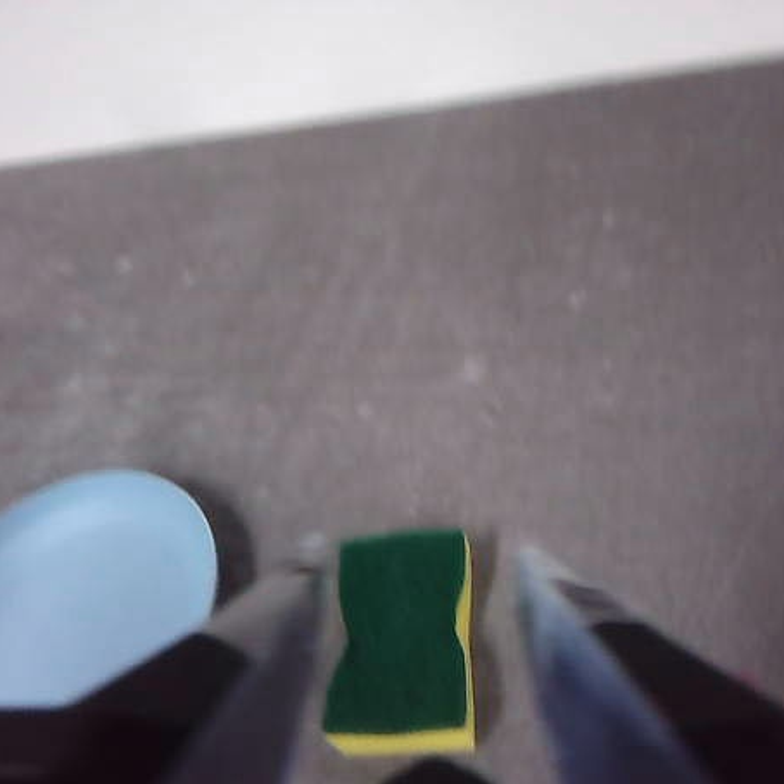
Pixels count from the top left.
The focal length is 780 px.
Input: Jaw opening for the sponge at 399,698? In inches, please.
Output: 2.3 inches.
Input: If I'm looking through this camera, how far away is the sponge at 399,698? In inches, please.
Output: 13.9 inches.
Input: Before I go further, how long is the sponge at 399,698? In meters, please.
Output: 0.102 meters.
